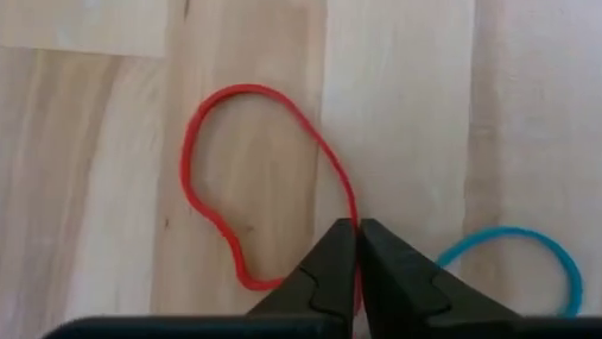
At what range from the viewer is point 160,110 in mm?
93

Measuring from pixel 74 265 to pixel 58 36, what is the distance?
0.054m

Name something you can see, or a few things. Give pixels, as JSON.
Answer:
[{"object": "blue band", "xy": [532, 250]}, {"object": "red rubber band", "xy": [206, 130]}]

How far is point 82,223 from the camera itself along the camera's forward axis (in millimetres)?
94

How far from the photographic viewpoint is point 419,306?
60mm

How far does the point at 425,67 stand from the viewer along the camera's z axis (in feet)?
0.303

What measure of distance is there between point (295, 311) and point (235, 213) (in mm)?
40

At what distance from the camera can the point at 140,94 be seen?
0.093m

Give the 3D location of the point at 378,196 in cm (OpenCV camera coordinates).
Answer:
(1.9, 0.7, 9.4)

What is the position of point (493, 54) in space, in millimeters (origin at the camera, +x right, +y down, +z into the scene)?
(48, -28, 92)

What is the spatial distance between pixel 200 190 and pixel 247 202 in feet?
0.039

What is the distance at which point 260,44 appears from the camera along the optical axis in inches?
3.62

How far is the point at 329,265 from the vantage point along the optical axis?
0.076m

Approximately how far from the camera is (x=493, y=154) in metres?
0.094

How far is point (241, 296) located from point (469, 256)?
58 millimetres
